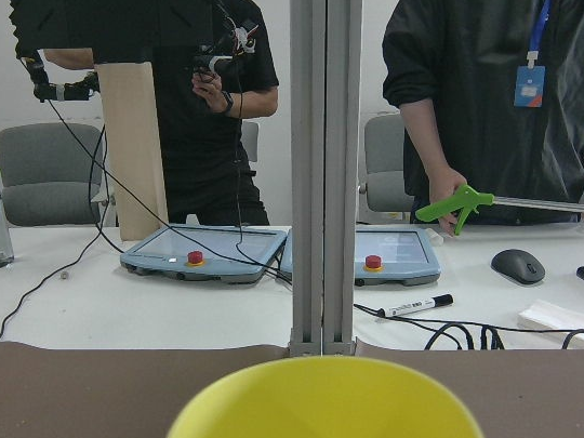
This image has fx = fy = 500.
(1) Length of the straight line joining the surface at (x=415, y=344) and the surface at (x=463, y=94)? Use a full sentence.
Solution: Between the surface at (x=415, y=344) and the surface at (x=463, y=94), the distance is 67.1 centimetres.
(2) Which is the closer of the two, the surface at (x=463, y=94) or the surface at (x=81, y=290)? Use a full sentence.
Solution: Of the surface at (x=463, y=94) and the surface at (x=81, y=290), nearest the camera position is the surface at (x=81, y=290).
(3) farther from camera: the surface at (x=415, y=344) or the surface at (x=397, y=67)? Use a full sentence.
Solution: Of the surface at (x=415, y=344) and the surface at (x=397, y=67), the one with the larger depth is the surface at (x=397, y=67).
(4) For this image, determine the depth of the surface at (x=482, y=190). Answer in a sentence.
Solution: The distance from the camera to the surface at (x=482, y=190) comes out to 121.1 centimetres.
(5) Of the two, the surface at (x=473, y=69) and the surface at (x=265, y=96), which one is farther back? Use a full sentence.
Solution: For the surface at (x=473, y=69) versus the surface at (x=265, y=96), the deeper object is the surface at (x=265, y=96).
